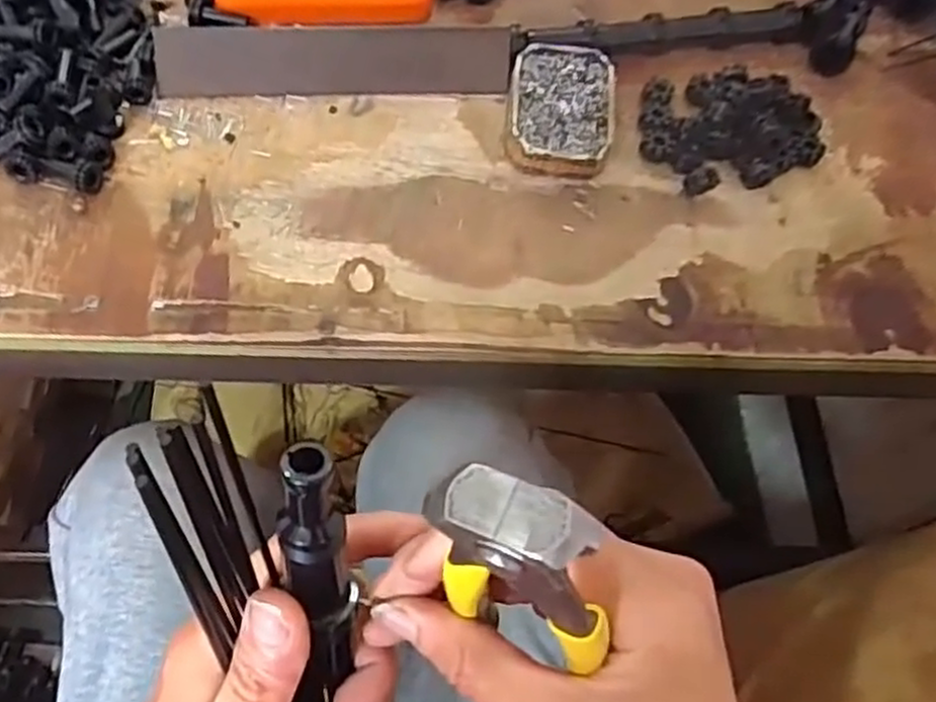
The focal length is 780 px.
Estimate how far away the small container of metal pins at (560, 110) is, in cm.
47.7
